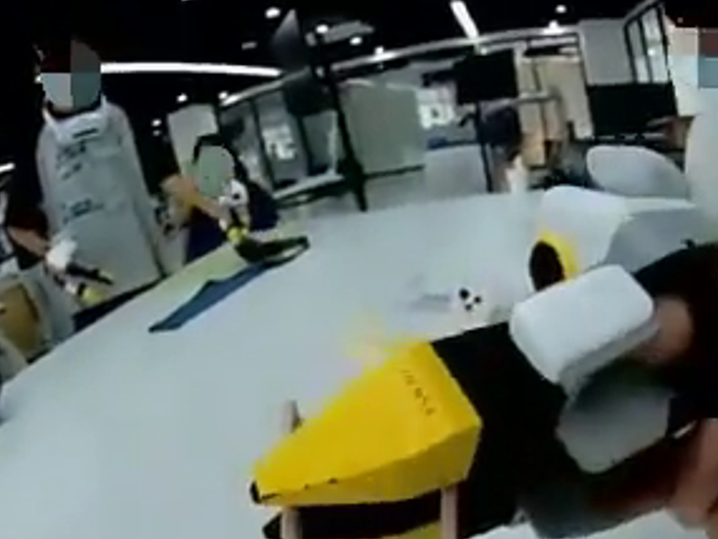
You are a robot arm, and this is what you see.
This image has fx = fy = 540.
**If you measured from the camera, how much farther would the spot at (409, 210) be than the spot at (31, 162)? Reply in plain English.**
The spot at (409, 210) is 0.49 meters farther back.

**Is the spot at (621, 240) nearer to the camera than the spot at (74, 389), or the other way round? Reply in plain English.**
It looks like the spot at (621, 240) is nearer.

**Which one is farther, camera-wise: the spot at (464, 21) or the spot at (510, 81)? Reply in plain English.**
It's the spot at (464, 21).

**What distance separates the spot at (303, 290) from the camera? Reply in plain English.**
Looks like 1.03 meters.

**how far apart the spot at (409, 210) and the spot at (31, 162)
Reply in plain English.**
It comes to 1.16 meters.

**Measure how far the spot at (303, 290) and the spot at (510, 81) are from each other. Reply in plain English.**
Around 3.08 meters, point to point.

